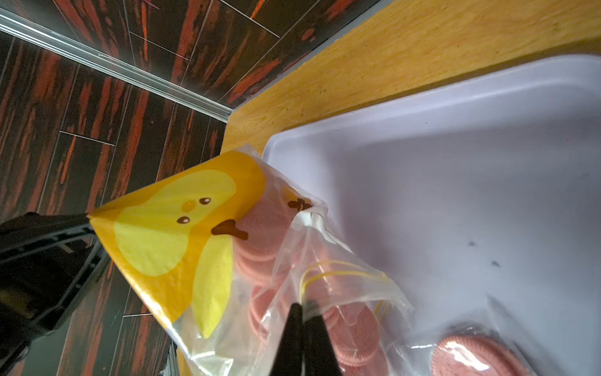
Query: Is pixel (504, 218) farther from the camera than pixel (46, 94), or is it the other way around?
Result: pixel (46, 94)
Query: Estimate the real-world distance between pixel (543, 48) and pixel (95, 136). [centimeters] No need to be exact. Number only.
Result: 87
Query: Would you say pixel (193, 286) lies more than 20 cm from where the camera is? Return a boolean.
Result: False
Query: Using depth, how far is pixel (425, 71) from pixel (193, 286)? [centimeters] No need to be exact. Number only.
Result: 24
